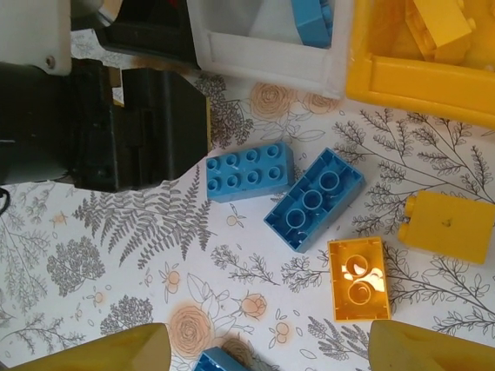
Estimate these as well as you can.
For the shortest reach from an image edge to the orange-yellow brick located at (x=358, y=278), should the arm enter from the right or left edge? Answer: Right
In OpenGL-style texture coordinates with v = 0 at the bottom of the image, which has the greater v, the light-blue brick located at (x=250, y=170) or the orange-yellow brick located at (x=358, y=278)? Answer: The light-blue brick
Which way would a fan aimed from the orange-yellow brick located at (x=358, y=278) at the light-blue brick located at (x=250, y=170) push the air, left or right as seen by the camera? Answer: Left
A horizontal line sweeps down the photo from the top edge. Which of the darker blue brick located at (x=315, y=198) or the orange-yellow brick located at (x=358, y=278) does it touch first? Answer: The darker blue brick
